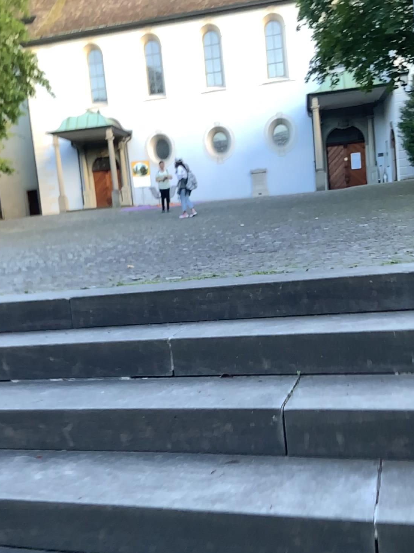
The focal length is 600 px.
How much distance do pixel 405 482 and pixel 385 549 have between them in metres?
0.23

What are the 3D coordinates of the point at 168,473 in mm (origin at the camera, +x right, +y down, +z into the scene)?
(-110, 563, 1722)

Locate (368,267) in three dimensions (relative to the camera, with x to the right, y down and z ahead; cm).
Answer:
(64, -3, 242)

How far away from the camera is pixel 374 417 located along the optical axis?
1656 mm

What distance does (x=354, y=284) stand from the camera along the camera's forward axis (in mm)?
2311

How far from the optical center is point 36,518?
166cm

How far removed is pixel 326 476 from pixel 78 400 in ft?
2.79

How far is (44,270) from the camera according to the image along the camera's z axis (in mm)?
4436

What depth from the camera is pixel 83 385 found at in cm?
218

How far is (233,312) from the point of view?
2399mm

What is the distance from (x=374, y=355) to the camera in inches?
77.5

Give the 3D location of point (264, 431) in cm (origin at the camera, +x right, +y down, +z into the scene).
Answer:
(17, 45, 174)

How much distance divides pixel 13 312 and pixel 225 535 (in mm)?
1706

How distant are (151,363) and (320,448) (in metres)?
0.76

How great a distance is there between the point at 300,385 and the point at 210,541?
2.01 ft

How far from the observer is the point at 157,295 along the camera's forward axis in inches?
101

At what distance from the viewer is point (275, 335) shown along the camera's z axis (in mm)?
2095
